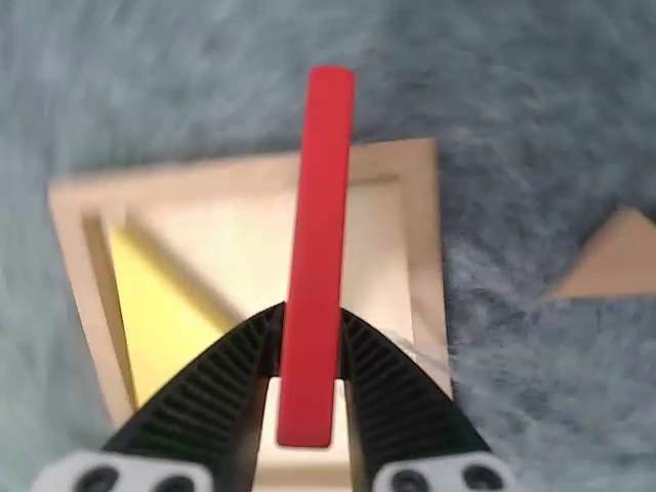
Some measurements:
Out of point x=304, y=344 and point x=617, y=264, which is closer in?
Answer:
Point x=304, y=344.
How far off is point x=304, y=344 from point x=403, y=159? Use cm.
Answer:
About 6.2 centimeters.
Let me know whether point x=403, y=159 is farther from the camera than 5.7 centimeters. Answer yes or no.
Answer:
Yes.
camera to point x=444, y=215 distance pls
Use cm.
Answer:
About 14.2 centimeters.
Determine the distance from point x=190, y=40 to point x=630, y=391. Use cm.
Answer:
About 17.5 centimeters.
